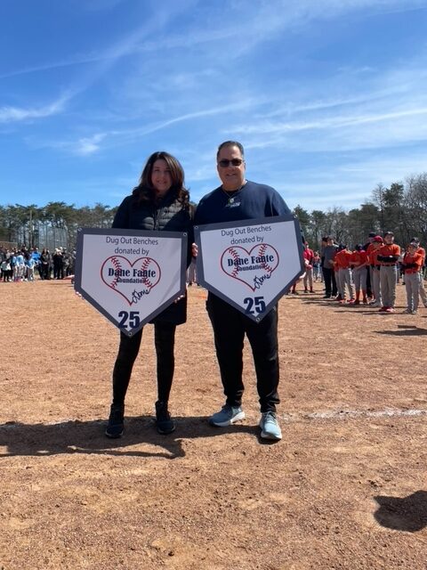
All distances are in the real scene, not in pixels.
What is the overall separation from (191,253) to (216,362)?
2.86 m

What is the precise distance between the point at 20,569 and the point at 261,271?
244 centimetres

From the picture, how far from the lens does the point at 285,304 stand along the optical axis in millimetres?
15305

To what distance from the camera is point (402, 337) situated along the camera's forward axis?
8.42m

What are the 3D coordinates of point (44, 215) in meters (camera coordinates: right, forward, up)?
(-27.58, 77.12, 11.28)

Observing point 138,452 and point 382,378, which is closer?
point 138,452

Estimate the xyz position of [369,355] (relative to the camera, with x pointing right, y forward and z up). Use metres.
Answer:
(2.25, 6.79, -1.02)

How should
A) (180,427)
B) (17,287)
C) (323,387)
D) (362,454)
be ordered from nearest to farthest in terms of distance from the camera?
1. (362,454)
2. (180,427)
3. (323,387)
4. (17,287)

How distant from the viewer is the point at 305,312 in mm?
12945

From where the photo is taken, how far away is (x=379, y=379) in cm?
537

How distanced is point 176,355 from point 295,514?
14.3 ft

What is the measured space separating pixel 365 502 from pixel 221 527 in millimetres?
854

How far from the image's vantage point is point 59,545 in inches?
89.8

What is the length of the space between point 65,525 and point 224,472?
1.04 m

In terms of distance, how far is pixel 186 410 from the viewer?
4.35m

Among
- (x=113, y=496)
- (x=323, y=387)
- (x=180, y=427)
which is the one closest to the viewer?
(x=113, y=496)

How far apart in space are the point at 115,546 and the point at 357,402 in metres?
2.91

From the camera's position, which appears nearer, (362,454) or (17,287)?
(362,454)

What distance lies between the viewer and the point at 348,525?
2457 mm

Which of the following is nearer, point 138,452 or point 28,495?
point 28,495

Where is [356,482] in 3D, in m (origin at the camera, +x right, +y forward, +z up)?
(0.88, 2.92, -1.22)

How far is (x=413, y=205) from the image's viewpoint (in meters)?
64.4

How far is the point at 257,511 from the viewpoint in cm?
259
